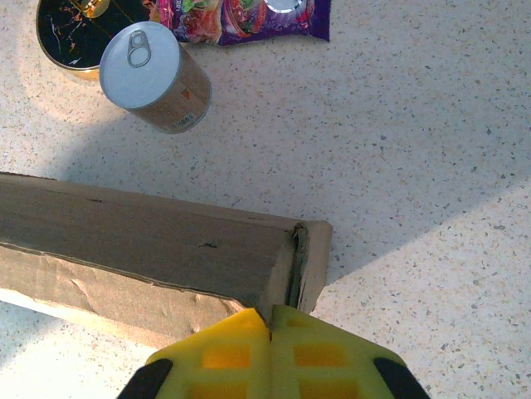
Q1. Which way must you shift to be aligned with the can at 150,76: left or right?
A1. left

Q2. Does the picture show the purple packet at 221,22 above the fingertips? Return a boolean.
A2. true

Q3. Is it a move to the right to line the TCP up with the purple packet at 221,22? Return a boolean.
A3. false

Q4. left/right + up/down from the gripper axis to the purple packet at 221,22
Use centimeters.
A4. left by 4.3 cm; up by 8.9 cm

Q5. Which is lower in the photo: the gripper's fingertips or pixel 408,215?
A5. the gripper's fingertips

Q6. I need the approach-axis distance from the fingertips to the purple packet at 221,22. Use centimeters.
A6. around 26.7 cm

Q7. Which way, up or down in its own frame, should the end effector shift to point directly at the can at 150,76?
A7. up

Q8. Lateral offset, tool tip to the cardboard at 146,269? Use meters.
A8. left by 0.033 m

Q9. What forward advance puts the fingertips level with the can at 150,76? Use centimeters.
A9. around 20.9 cm

